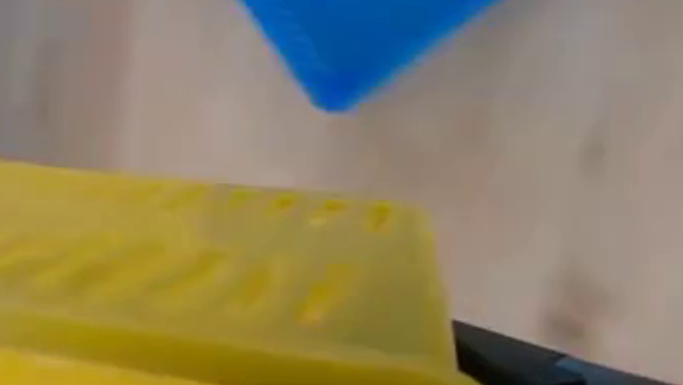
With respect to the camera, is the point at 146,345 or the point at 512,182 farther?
the point at 512,182

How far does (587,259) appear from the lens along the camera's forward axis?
0.329 metres

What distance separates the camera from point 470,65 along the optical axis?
0.322 metres

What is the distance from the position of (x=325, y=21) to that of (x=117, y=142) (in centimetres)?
13.3

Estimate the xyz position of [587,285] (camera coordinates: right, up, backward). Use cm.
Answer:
(12.8, -4.8, -33.1)

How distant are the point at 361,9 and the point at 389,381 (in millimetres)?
283

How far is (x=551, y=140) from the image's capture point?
0.321 meters

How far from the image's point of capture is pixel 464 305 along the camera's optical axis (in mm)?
346

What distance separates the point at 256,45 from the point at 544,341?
216 millimetres

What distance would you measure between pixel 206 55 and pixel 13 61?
4.39 inches

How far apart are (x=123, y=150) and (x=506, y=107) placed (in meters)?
0.206

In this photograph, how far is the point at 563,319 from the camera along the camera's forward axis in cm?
33.7

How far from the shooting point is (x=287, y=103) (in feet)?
1.125

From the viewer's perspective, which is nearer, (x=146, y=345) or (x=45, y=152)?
(x=146, y=345)

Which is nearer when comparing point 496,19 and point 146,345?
point 146,345

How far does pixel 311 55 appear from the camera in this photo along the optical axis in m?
0.312

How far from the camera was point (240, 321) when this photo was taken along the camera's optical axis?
0.239ft

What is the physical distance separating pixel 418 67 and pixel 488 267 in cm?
10.9

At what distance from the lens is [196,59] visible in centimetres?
34.7

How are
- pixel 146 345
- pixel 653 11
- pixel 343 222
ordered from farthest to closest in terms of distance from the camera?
pixel 653 11 > pixel 343 222 > pixel 146 345

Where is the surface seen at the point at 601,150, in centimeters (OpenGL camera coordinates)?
(12.8, 2.0, -31.8)

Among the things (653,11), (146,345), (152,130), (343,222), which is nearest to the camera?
(146,345)

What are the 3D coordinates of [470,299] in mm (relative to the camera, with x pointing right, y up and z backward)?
(69, -57, -344)
